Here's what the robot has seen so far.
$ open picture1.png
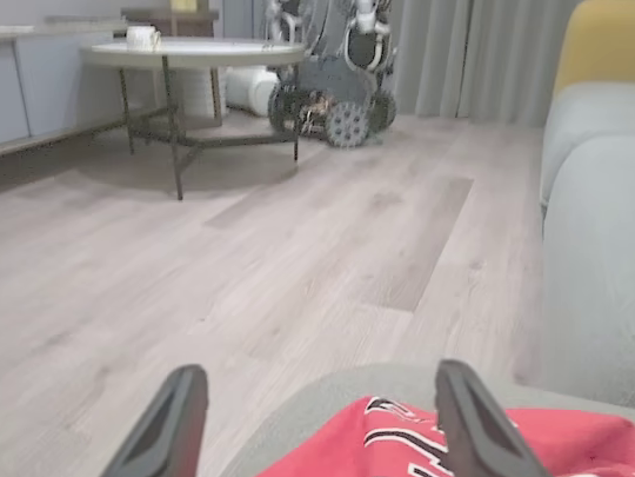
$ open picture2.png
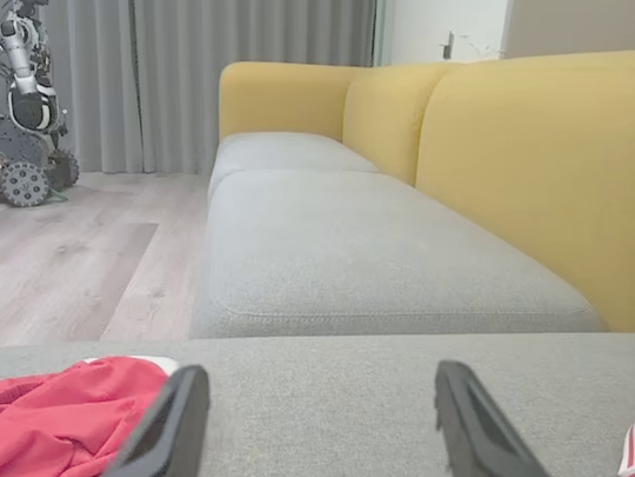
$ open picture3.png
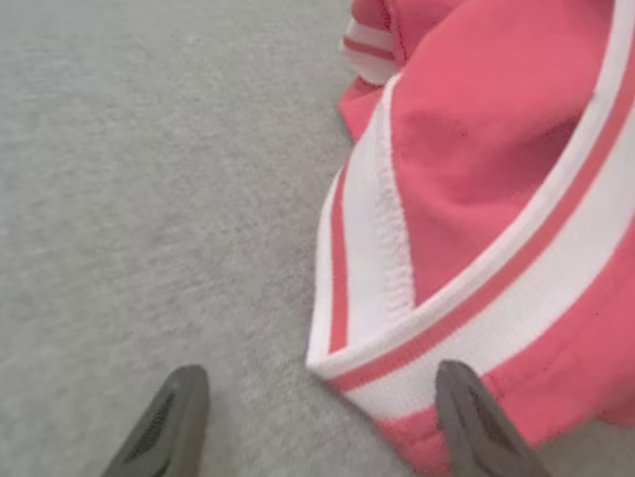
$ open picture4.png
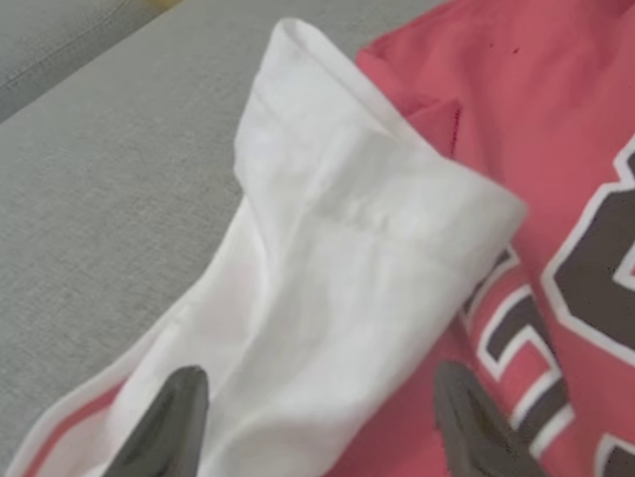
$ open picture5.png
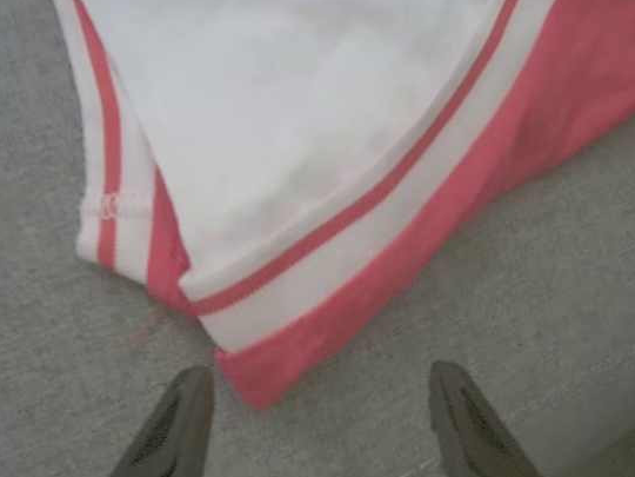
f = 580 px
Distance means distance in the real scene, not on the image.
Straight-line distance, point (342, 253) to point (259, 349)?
0.03 m
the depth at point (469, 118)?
0.15 m
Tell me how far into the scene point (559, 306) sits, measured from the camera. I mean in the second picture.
0.79 m
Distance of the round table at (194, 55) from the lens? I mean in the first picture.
1.88 m
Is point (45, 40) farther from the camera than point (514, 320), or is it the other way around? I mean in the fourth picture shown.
Point (45, 40)
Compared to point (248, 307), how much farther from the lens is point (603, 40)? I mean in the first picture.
1.23 m
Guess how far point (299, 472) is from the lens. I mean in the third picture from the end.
0.10 m
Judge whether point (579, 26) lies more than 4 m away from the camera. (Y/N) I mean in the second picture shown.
N
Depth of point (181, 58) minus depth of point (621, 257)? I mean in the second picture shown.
2.83 m
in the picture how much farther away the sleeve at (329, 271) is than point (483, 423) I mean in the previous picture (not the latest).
0.03 m
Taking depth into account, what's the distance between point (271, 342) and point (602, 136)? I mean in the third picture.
0.07 m
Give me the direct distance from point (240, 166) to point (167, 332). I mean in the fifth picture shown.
0.04 m
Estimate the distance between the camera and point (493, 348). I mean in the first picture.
1.16 m
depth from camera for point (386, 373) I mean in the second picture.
0.47 m
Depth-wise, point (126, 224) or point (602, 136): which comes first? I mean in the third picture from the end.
Point (602, 136)
